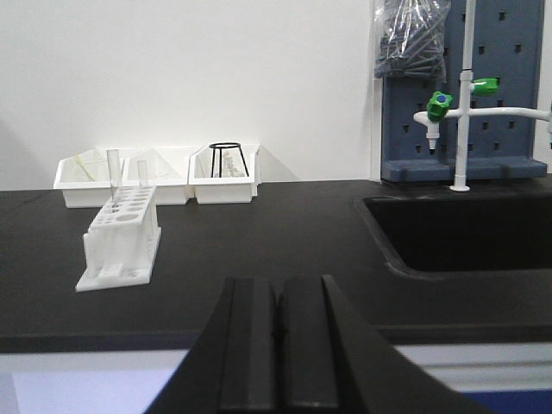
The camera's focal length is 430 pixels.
The estimated depth of the sink at x=466, y=228 from the camera is 101.2 cm.
In camera coordinates, the surface at x=208, y=391 has a depth of 7.3 cm.
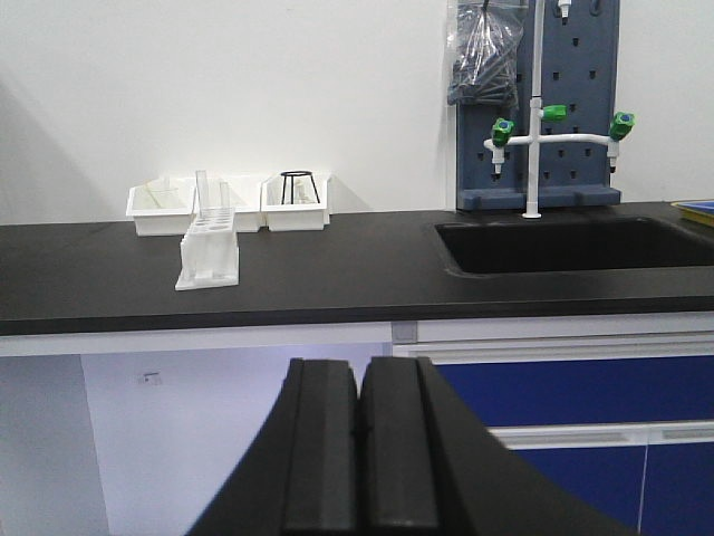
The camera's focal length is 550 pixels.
The estimated depth of the surface at x=362, y=230 from the camera is 129.5 cm.
In camera coordinates, the tube at x=201, y=190 has a depth of 100.6 cm.
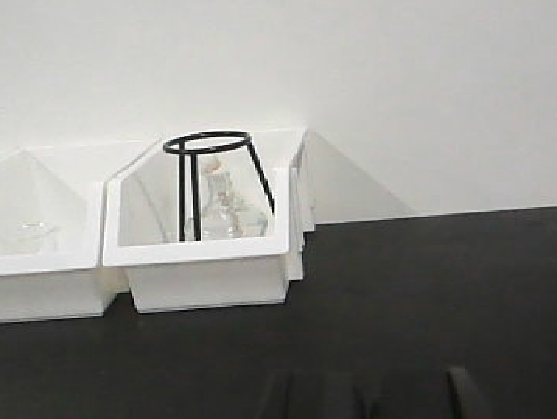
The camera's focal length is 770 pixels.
The estimated depth of the surface at x=201, y=89 from the camera is 84.8 cm.
In camera coordinates, the surface at x=257, y=393 has a depth of 53.1 cm.
